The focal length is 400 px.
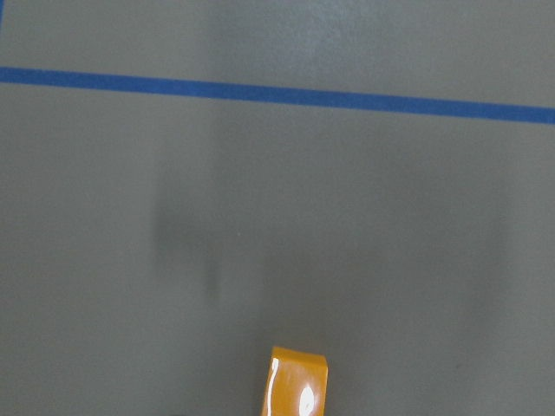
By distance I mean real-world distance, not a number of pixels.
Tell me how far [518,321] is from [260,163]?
0.179 m

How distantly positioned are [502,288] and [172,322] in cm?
19.8

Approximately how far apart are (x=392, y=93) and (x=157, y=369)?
21.9 centimetres

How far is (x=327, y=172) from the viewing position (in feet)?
0.798

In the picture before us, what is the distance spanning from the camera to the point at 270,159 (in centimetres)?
24.5

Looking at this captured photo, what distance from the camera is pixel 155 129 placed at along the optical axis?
24.7cm

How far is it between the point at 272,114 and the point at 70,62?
0.131 metres

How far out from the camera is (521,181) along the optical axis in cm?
24.0

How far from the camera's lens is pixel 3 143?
0.249 meters

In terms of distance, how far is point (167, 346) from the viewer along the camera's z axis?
24.0cm

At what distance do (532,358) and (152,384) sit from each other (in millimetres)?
226

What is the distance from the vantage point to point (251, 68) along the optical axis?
0.248m

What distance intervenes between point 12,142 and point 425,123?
0.255 metres

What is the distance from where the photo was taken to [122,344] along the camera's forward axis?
0.241 meters

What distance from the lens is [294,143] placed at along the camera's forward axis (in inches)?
9.63

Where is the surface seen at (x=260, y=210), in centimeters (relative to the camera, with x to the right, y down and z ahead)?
(-1.1, 0.2, 24.3)

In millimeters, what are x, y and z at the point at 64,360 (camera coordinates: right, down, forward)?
(-129, 93, 241)

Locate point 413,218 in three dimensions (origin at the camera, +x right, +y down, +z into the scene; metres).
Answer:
(0.081, 0.007, 0.241)
